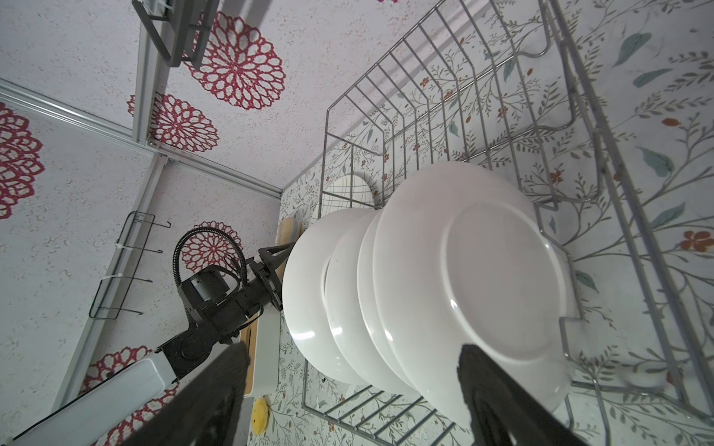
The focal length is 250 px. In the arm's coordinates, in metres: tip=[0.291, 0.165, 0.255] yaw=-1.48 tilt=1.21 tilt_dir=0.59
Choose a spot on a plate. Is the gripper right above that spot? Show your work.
Plate: pixel (469, 277)
Going straight down, the gripper lands at: (503, 359)
Gap right in the picture: about 0.001 m
Gap up in the picture: about 0.047 m
Picture right, in the arm's axes = (cos(yaw), sin(yaw)) = (cos(-1.48), sin(-1.48)) = (0.091, -0.996)
Picture up, in the arm's axes = (-sin(yaw), cos(yaw)) = (0.996, 0.091)
Move = gap right * picture right + gap up * picture up = 0.001 * (0.091, -0.996) + 0.047 * (0.996, 0.091) = (0.047, 0.003) m
New position = tip + move = (0.291, 0.165) + (0.047, 0.003) = (0.338, 0.168) m
Distance to move = sqrt(0.047^2 + 0.003^2) = 0.047 m
Lined up (within 0.02 m)? 0.047 >= 0.02, so no
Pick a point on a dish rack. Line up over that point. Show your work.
Dish rack: pixel (417, 118)
Going straight down, the gripper lands at: (503, 359)
Gap right in the picture: about -0.077 m
Gap up in the picture: about 0.336 m
Picture right, in the arm's axes = (cos(yaw), sin(yaw)) = (cos(-1.48), sin(-1.48)) = (0.091, -0.996)
Picture up, in the arm's axes = (-sin(yaw), cos(yaw)) = (0.996, 0.091)
Move = gap right * picture right + gap up * picture up = -0.077 * (0.091, -0.996) + 0.336 * (0.996, 0.091) = (0.328, 0.107) m
New position = tip + move = (0.291, 0.165) + (0.328, 0.107) = (0.619, 0.272) m
Distance to move = sqrt(0.328^2 + 0.107^2) = 0.345 m
Lined up before moving (within 0.02 m)? 0.345 >= 0.02, so no
